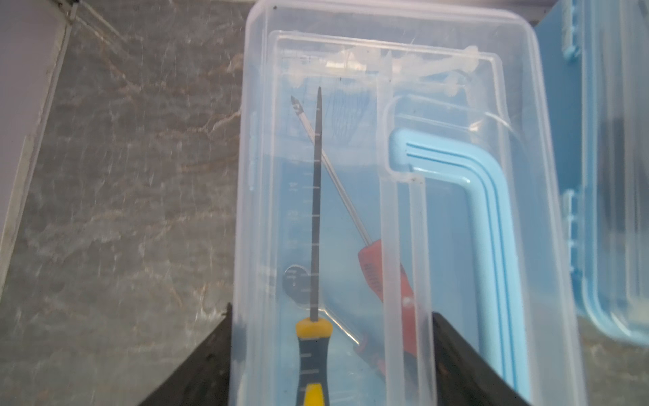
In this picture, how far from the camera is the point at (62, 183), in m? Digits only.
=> 0.239
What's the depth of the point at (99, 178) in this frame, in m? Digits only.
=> 0.238
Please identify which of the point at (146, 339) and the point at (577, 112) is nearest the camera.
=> point at (577, 112)
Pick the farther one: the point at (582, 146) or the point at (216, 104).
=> point at (216, 104)
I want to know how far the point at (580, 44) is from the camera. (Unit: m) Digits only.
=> 0.165
